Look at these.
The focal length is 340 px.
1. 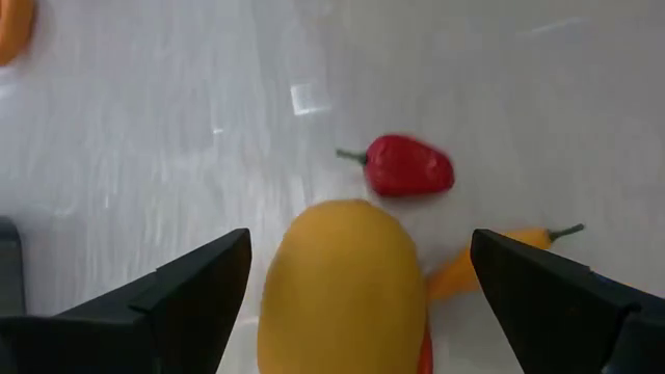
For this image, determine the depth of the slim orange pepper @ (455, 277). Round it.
About 13 cm.

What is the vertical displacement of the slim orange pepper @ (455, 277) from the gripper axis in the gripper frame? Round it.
Down 2 cm.

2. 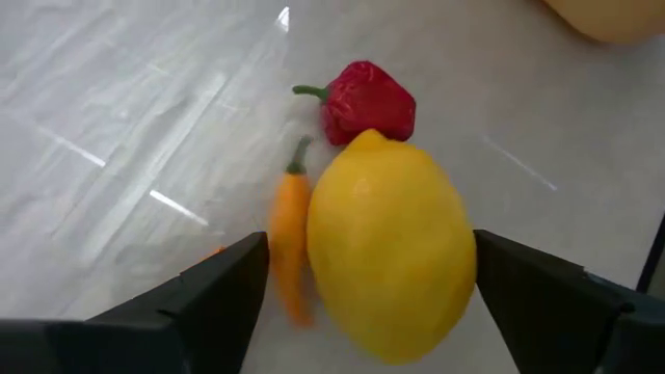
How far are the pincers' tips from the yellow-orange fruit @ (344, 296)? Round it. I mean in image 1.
About 2 cm.

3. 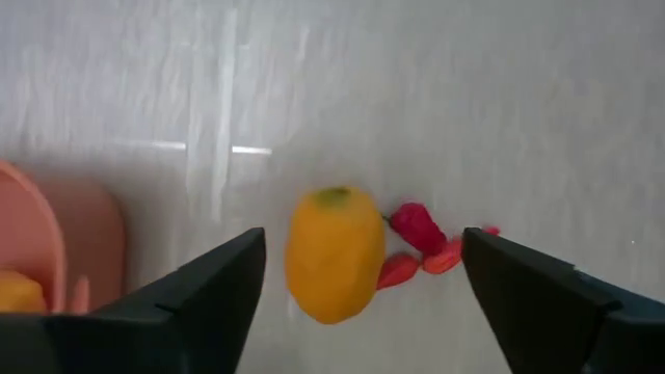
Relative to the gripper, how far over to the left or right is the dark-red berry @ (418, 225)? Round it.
Right 4 cm.

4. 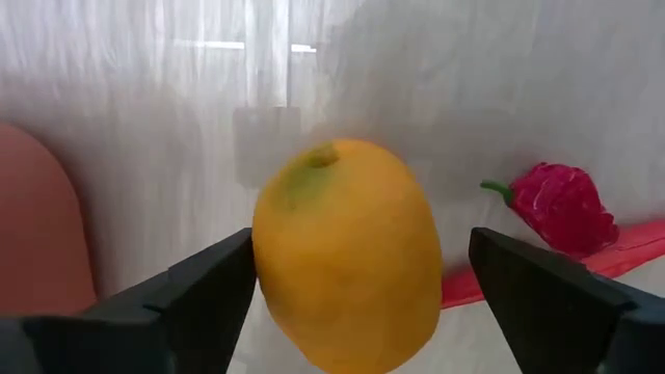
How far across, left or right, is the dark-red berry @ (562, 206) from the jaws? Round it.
Right 6 cm.

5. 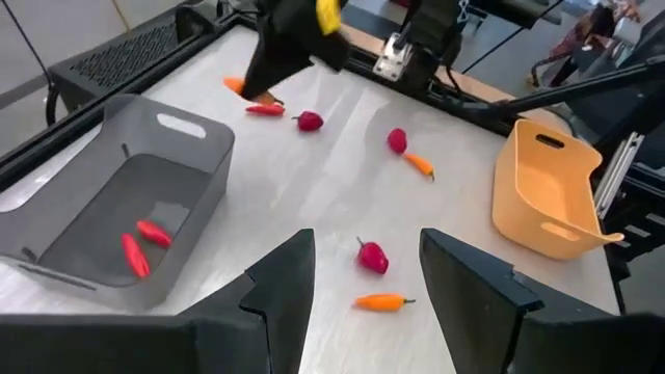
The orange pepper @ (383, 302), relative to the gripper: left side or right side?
Right.

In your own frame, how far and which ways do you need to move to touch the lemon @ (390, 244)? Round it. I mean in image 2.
Right 0 cm; up 1 cm; back 2 cm.

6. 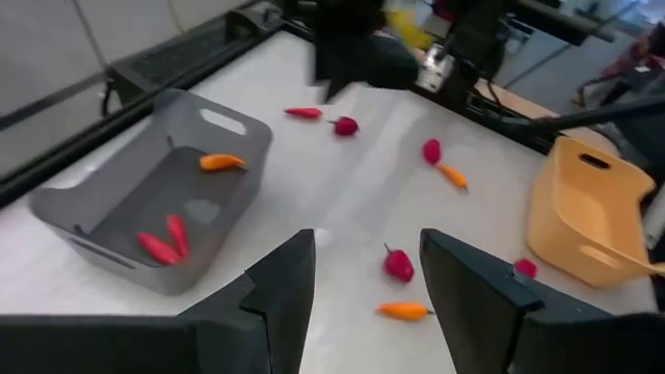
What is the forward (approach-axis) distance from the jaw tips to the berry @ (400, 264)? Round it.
About 23 cm.

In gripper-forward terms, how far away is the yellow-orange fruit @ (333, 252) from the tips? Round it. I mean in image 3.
About 5 cm.

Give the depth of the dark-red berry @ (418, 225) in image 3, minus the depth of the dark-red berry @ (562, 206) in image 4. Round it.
10 cm.

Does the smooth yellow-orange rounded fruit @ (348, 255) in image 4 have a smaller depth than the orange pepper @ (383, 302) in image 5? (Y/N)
Y.

